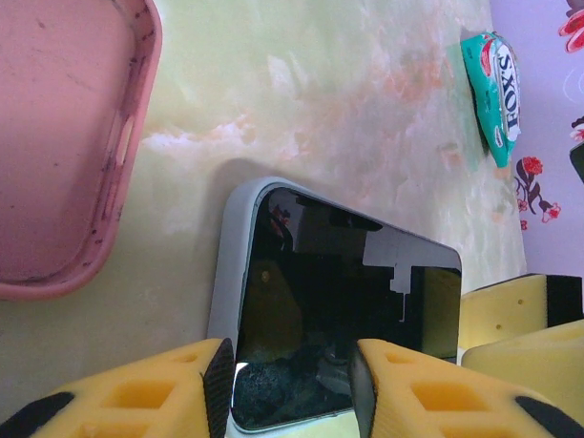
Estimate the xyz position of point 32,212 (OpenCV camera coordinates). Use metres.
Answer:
(-0.051, -0.001, 0.072)

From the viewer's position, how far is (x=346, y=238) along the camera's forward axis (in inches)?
5.24

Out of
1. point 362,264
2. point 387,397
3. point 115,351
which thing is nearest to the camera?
point 387,397

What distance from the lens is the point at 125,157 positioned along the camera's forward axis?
8.3cm

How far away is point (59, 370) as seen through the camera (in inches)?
2.97

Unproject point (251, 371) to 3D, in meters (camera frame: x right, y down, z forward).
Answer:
(-0.011, 0.041, 0.102)

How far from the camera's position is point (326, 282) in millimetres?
124

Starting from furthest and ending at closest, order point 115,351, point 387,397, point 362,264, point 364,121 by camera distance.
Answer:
point 364,121 > point 362,264 > point 115,351 > point 387,397

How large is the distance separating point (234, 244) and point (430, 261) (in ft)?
0.369

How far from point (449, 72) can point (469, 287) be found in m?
0.186

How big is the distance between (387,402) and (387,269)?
9.1 cm

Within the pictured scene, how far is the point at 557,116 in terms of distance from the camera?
53.0cm

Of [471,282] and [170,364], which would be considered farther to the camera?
[471,282]

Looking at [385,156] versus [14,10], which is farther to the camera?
[385,156]

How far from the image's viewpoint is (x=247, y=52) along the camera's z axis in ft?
0.415

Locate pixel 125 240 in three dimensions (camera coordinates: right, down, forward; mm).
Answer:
(-40, 5, 88)

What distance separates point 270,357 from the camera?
0.106 m

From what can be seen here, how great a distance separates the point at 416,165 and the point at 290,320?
6.53 inches

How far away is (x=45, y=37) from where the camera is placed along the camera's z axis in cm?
7.6

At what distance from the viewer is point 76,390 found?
6.3 centimetres

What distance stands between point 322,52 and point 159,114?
93 millimetres

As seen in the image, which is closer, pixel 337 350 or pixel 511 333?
pixel 337 350

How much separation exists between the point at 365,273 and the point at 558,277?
0.414 ft
